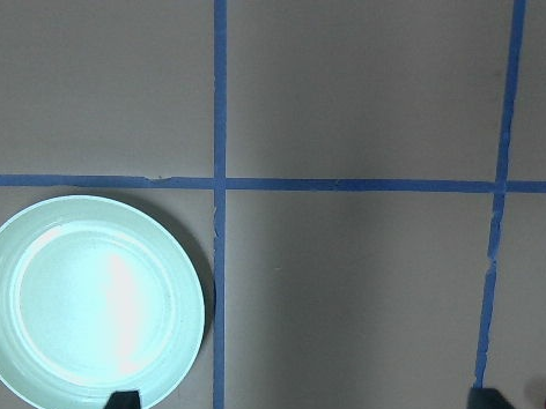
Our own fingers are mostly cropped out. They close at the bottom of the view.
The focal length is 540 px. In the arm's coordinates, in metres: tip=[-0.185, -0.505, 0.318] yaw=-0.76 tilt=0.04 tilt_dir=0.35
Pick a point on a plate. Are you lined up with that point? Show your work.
Plate: pixel (86, 299)
Going straight down, the gripper lands at: (279, 258)
Gap right in the image ≈ -0.171 m
Gap up in the image ≈ -0.034 m
Image right, in the arm's axes = (cos(yaw), sin(yaw)) = (cos(-0.76), sin(-0.76)) = (0.725, -0.689)
Image up, in the arm's axes = (-sin(yaw), cos(yaw)) = (0.689, 0.725)
Move = gap right * image right + gap up * image up = -0.171 * (0.725, -0.689) + (-0.034) * (0.689, 0.725) = (-0.147, 0.093) m
Goal = tip + move = (-0.185, -0.505) + (-0.147, 0.093) = (-0.332, -0.412) m
Length of the move = sqrt((-0.147)^2 + 0.093^2) = 0.174 m
Lined up (within 0.02 m)? 0.174 >= 0.02, so no
